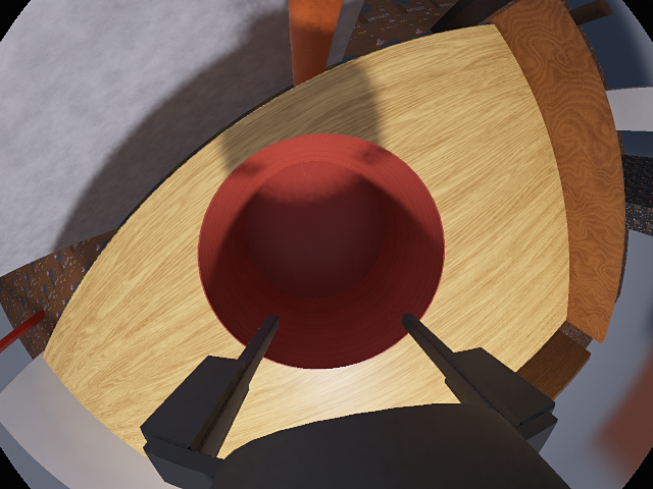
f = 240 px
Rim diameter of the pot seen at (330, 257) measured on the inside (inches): 7
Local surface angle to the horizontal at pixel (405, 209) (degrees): 88
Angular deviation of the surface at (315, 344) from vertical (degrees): 1
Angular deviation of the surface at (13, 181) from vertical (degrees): 0
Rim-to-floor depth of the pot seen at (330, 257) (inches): 5
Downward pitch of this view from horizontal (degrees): 74
